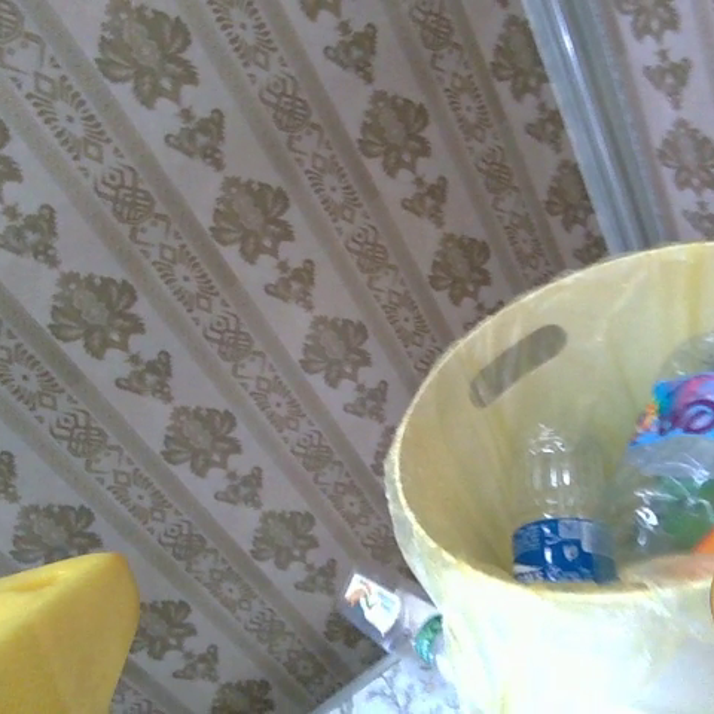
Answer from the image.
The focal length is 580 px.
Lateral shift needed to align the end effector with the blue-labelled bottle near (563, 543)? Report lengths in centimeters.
Right by 8.8 centimeters

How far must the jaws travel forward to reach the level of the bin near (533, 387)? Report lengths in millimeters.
~316 millimeters

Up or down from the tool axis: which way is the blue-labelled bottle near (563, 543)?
Down

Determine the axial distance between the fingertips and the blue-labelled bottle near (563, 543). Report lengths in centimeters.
~19.9 centimeters

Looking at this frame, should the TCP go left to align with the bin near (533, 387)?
No

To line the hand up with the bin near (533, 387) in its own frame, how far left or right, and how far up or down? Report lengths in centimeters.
Right by 8.8 centimeters, down by 13.4 centimeters

